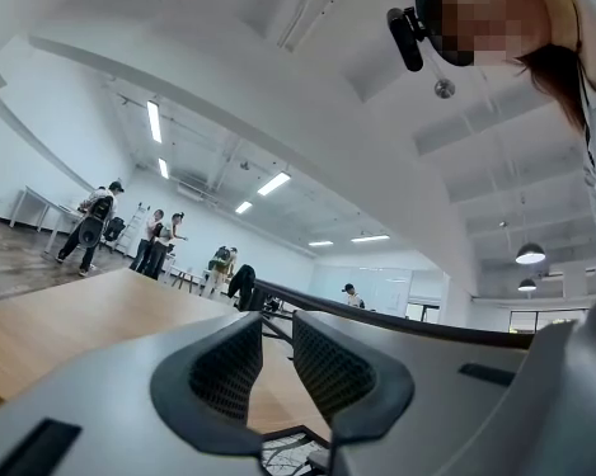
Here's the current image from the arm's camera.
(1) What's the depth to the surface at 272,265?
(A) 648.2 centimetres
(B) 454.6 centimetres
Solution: A
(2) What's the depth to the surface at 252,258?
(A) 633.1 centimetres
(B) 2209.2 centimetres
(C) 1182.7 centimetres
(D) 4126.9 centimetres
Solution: A
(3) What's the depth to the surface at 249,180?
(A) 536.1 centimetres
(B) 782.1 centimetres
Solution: A
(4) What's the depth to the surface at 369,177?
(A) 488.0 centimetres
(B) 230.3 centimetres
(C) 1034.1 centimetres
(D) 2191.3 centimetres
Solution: B
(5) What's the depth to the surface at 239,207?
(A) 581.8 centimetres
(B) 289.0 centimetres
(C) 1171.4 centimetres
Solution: A
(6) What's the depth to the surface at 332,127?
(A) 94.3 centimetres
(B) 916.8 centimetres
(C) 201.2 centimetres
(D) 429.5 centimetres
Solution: C
